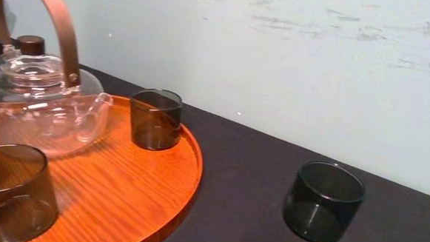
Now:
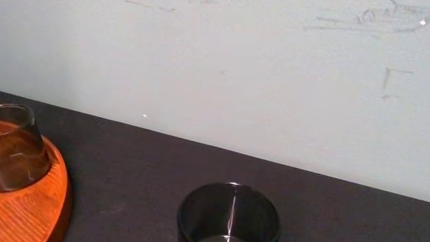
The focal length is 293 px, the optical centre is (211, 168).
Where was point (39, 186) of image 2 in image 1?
[174, 150]
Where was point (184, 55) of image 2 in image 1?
[287, 72]
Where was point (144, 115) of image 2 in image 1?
[239, 113]
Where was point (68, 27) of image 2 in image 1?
[197, 39]
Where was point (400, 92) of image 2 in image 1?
out of view
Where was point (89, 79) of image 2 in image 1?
[201, 79]
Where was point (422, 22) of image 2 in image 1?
out of view
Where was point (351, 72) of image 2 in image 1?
[418, 101]
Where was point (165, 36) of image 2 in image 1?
[275, 56]
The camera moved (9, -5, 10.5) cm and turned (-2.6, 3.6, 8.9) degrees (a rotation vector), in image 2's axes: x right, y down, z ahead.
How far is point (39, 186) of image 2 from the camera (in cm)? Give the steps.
In image 1: (174, 150)
Lens distortion: small
Corrected for the turn = (174, 150) rotated by (2.6, -3.6, -8.9) degrees = (152, 144)
Disparity in x = 152 - 39 = 113 px
Pixels from centre = 152 - 211 = -59 px
Depth = (focal length * move right - pixels from centre * move ahead) / disparity = (293 * 9 - (-59) * 10.5) / 113 = (2637 - (-619.5)) / 113 = 3256.5 / 113 = 28.8 cm
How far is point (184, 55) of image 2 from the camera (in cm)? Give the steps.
In image 1: (287, 72)
Lens distortion: small
Corrected for the turn = (287, 72) rotated by (2.6, -3.6, -8.9) degrees = (252, 49)
Disparity in x = 252 - 184 = 68 px
Pixels from centre = 252 - 211 = 41 px
Depth = (focal length * move right - pixels from centre * move ahead) / disparity = (293 * 9 - 41 * 10.5) / 68 = (2637 - 430.5) / 68 = 2206.5 / 68 = 32.4 cm
